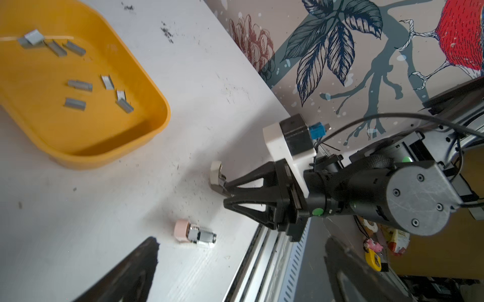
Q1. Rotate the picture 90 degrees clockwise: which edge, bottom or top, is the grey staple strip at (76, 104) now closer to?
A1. top

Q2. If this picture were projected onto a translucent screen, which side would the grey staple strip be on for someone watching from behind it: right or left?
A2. right

